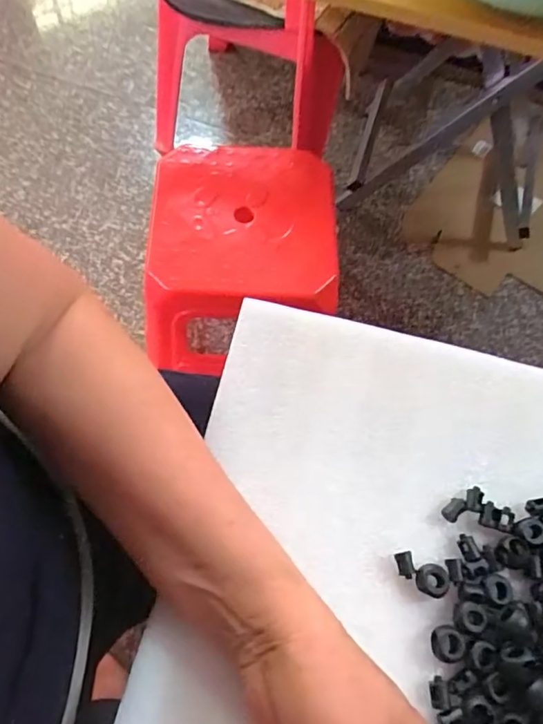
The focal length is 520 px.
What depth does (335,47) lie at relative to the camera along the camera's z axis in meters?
0.91

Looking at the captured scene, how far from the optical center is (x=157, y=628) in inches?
10.77

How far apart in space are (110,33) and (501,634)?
1530 millimetres

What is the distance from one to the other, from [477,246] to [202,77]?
30.84 inches

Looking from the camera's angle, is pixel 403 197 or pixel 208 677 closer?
pixel 208 677

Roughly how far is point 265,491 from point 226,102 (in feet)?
3.93

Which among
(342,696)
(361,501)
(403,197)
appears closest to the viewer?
(342,696)

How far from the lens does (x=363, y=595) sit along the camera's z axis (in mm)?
297

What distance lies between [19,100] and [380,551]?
124.5cm

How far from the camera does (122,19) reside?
129.8cm

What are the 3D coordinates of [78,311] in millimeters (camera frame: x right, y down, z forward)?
(-108, -28, 293)

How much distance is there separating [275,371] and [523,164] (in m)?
1.11

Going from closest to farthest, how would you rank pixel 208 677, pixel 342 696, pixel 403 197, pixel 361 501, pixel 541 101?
pixel 342 696 < pixel 208 677 < pixel 361 501 < pixel 403 197 < pixel 541 101

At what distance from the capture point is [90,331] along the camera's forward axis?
11.53 inches

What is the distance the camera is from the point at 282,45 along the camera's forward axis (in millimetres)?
889

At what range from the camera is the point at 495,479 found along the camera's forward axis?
1.045ft

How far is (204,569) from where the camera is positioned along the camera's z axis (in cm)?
26.1

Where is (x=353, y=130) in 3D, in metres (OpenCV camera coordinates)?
(0.190, -0.536, 1.213)

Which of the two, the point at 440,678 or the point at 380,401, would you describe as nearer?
the point at 440,678

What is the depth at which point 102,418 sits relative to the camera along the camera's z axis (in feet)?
0.91

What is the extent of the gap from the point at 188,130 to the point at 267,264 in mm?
705

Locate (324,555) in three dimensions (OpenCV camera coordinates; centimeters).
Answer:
(3.1, 11.3, 30.5)

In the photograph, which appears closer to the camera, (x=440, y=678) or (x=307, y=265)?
(x=440, y=678)
